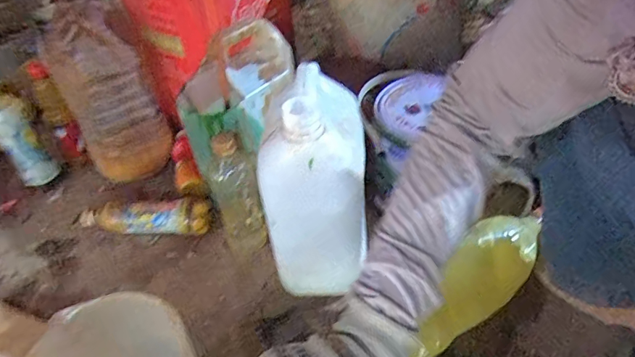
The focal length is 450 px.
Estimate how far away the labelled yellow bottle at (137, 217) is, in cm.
74.6
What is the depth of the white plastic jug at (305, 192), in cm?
57.8
